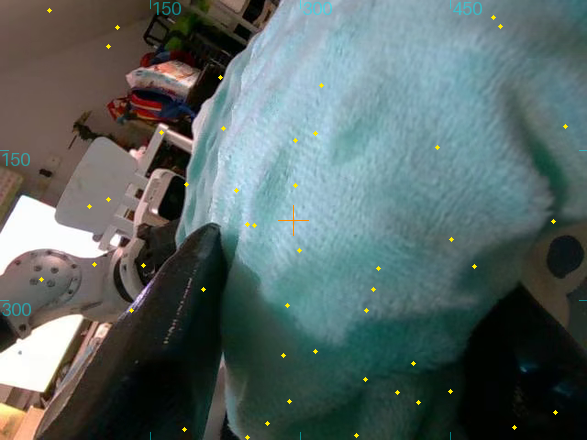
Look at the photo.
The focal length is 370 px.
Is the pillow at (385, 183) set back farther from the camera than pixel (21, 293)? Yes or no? No.
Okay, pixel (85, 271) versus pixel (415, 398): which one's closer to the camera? Pixel (415, 398).
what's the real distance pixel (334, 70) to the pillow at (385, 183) About 2.4 cm.
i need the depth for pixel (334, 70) About 6.7 cm.
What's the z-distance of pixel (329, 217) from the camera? About 6.2 cm.
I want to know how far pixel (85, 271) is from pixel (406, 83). About 33.9 cm.
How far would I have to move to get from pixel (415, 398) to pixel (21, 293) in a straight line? About 35.7 cm.
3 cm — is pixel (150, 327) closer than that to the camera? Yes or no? No.
